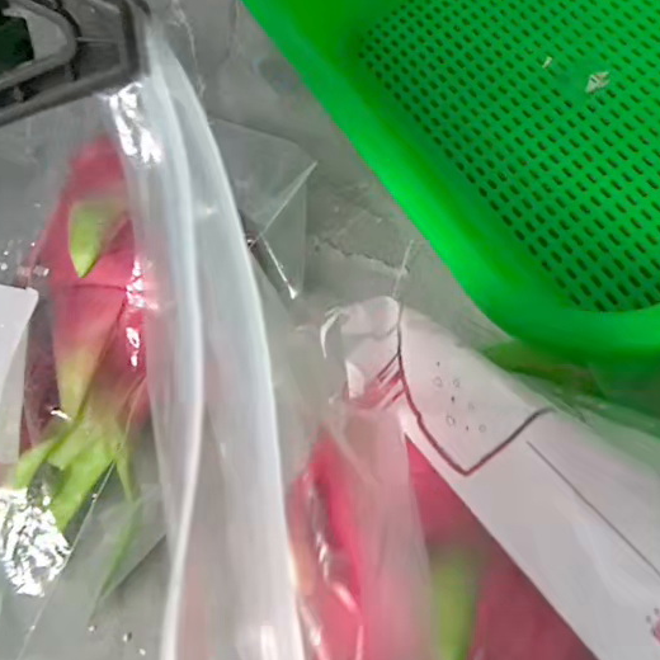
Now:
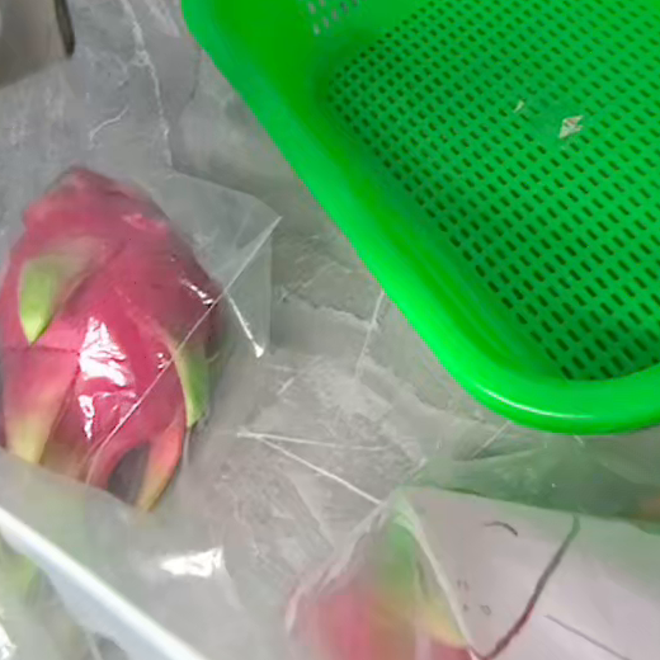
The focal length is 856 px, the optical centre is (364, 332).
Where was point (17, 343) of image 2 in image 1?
[66, 279]
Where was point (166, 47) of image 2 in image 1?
[202, 7]
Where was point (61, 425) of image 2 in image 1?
[108, 357]
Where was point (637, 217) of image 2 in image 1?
out of view
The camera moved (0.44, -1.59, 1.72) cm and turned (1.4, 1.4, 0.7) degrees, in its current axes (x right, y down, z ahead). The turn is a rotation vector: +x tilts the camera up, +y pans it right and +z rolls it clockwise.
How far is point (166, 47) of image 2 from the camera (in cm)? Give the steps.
In image 1: (202, 7)
Lens distortion: small, but non-square pixels can throw off triangulation
Estimated depth ≈ 61.3 cm
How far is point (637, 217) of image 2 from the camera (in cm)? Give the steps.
In image 1: out of view, so can't triangulate
Estimated depth ≈ 42.0 cm
